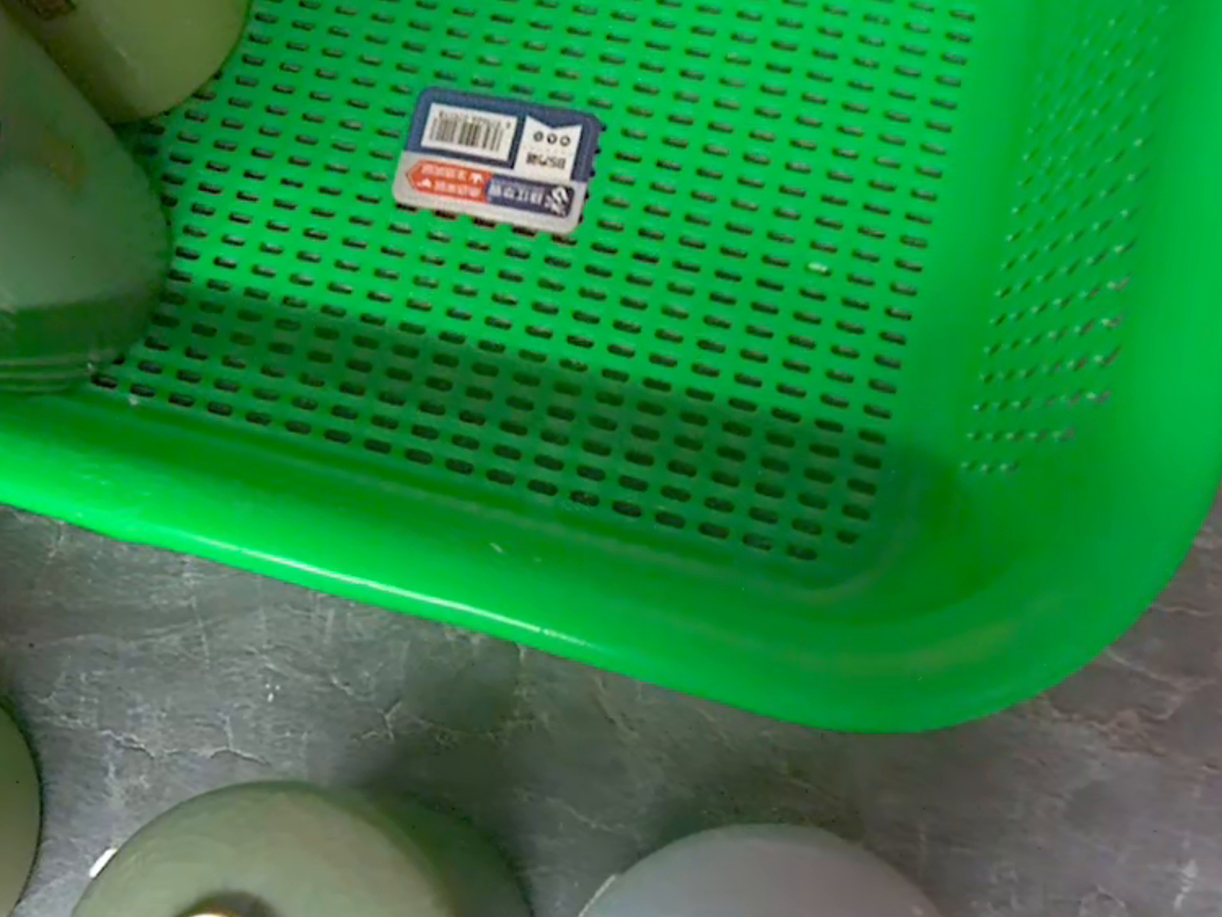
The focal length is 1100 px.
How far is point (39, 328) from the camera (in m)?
0.283
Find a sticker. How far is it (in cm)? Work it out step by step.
Pixel: (496, 160)
Edge pixels: (405, 141), (590, 177)
Span in the image = sqrt((590 - 405)^2 + (177 - 141)^2) = 188 px
Actual span ≈ 5.5 cm
Distance from the camera = focal length * actual span / span in the image = 1100 * 5.5 / 188 = 32.2 cm
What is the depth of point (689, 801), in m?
0.281
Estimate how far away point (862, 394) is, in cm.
29.4
